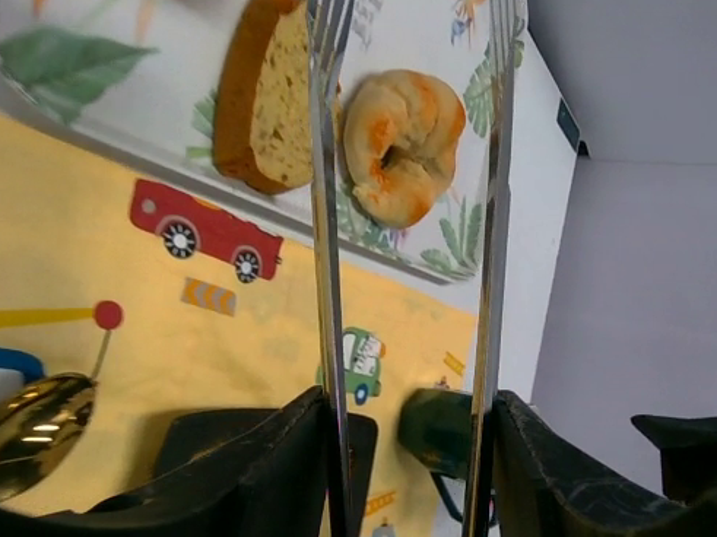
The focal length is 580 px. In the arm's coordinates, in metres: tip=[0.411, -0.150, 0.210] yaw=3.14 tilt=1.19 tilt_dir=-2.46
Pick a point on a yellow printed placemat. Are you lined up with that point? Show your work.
Yellow printed placemat: pixel (100, 261)
Spot straight below the gripper: (16, 324)
Error right in the image ~ 0.038 m
Error up in the image ~ 0.021 m
Image right, in the arm's axes = (cos(yaw), sin(yaw)) = (cos(3.14), sin(3.14)) = (-1.000, 0.002)
Image up, in the arm's axes = (-sin(yaw), cos(yaw)) = (-0.002, -1.000)
Move = error right * image right + error up * image up = 0.038 * (-1.000, 0.002) + 0.021 * (-0.002, -1.000) = (-0.038, -0.021) m
New position = tip + move = (0.411, -0.150) + (-0.038, -0.021) = (0.373, -0.171) m
Distance to move = sqrt((-0.038)**2 + (-0.021)**2) = 0.043 m
Lined up (within 0.02 m)? 0.043 >= 0.02, so no
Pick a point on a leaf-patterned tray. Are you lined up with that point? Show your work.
Leaf-patterned tray: pixel (119, 60)
Spot straight below the gripper: (16, 324)
Error right in the image ~ 0.056 m
Error up in the image ~ 0.109 m
Image right, in the arm's axes = (cos(yaw), sin(yaw)) = (cos(3.14), sin(3.14)) = (-1.000, 0.002)
Image up, in the arm's axes = (-sin(yaw), cos(yaw)) = (-0.002, -1.000)
Move = error right * image right + error up * image up = 0.056 * (-1.000, 0.002) + 0.109 * (-0.002, -1.000) = (-0.056, -0.109) m
New position = tip + move = (0.411, -0.150) + (-0.056, -0.109) = (0.355, -0.259) m
Distance to move = sqrt((-0.056)**2 + (-0.109)**2) = 0.123 m
Lined up (within 0.02 m)? 0.123 >= 0.02, so no
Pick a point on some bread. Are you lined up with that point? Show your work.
Bread: pixel (405, 120)
Spot straight below the gripper: (16, 324)
Error right in the image ~ 0.228 m
Error up in the image ~ 0.096 m
Image right, in the arm's axes = (cos(yaw), sin(yaw)) = (cos(3.14), sin(3.14)) = (-1.000, 0.002)
Image up, in the arm's axes = (-sin(yaw), cos(yaw)) = (-0.002, -1.000)
Move = error right * image right + error up * image up = 0.228 * (-1.000, 0.002) + 0.096 * (-0.002, -1.000) = (-0.228, -0.096) m
New position = tip + move = (0.411, -0.150) + (-0.228, -0.096) = (0.183, -0.246) m
Distance to move = sqrt((-0.228)**2 + (-0.096)**2) = 0.247 m
Lined up (within 0.02 m)? 0.247 >= 0.02, so no
